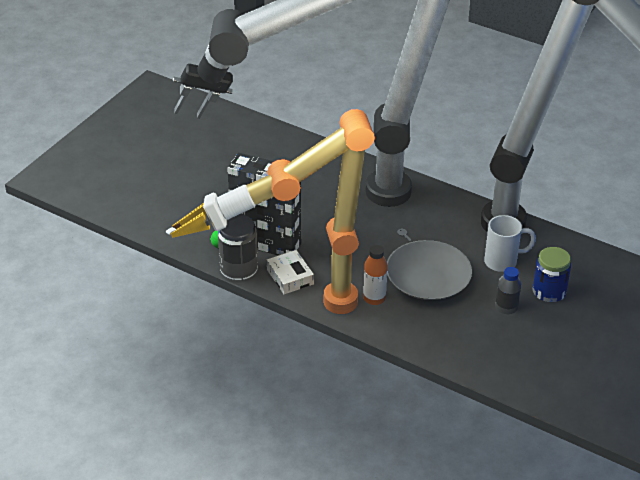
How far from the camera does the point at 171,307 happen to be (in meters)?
3.848

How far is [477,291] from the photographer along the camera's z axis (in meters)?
2.868

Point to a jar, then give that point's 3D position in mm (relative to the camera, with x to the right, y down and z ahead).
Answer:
(552, 274), at (486, 72, 2785)

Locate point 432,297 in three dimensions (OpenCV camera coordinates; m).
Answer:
(0.240, 0.123, 2.842)

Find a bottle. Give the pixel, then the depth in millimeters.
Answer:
(508,291), 2773 millimeters

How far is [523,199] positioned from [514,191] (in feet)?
4.287

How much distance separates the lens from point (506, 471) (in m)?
3.414

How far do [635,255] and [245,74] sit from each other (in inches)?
82.79

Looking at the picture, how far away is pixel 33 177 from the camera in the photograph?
314.5 centimetres

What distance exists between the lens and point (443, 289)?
286.6 centimetres

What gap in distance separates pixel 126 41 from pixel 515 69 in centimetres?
141.3

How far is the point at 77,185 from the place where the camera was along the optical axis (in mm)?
3124

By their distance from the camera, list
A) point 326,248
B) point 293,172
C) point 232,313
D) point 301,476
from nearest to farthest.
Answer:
1. point 293,172
2. point 326,248
3. point 301,476
4. point 232,313

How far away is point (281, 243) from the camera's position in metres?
2.919

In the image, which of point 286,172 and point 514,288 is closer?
point 286,172

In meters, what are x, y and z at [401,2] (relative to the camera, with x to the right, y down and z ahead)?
(0.311, -0.905, 5.083)

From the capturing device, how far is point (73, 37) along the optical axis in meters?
4.888

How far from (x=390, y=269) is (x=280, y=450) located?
798 millimetres

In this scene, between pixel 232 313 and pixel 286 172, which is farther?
pixel 232 313
